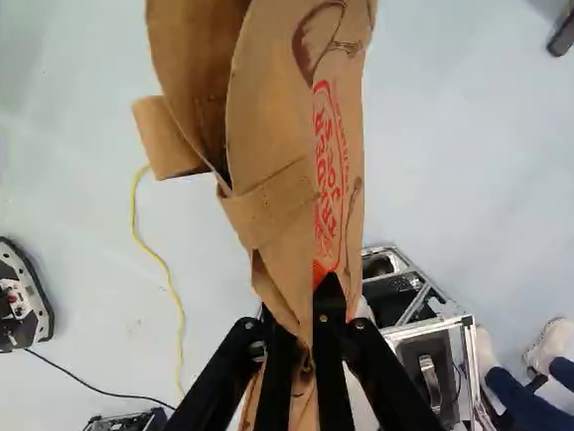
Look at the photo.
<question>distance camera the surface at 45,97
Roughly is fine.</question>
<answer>approximately 1.00 m</answer>
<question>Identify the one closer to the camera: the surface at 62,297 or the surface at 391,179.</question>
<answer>the surface at 391,179</answer>
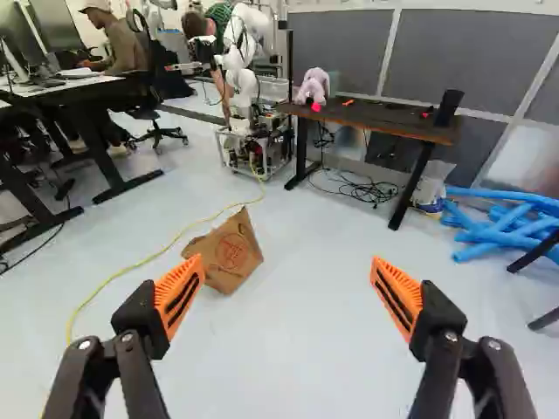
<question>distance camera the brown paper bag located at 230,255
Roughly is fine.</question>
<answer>approximately 1.04 m</answer>
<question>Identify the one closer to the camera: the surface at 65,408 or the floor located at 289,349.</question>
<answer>the surface at 65,408</answer>
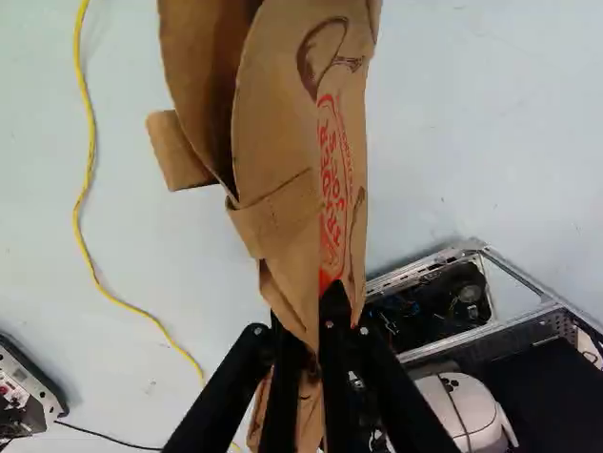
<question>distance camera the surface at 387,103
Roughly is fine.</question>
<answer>approximately 0.52 m</answer>
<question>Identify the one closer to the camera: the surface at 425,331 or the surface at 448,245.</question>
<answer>the surface at 425,331</answer>
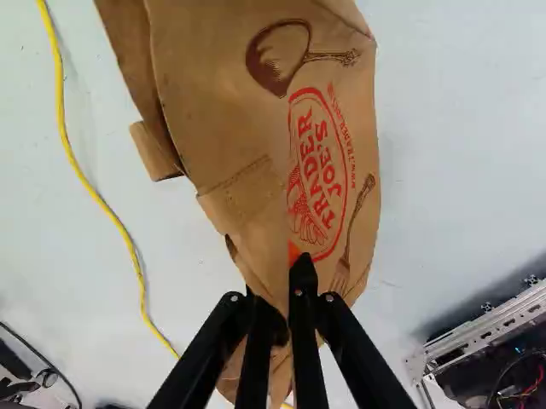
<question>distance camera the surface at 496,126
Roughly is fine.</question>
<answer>approximately 0.30 m</answer>
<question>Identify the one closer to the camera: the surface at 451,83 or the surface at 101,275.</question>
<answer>the surface at 451,83</answer>
